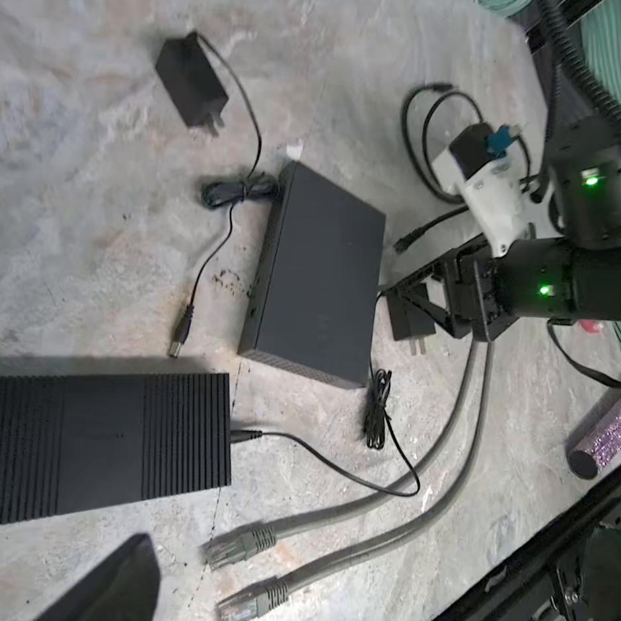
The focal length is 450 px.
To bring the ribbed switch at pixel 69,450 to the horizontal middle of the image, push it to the right.
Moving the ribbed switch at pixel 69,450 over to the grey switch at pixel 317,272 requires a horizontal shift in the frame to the right.
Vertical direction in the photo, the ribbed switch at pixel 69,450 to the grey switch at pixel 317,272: up.
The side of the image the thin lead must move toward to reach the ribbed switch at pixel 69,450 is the left.
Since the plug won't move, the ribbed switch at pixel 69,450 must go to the right in the image to meet it.
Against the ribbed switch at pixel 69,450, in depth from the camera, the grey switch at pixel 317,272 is farther.
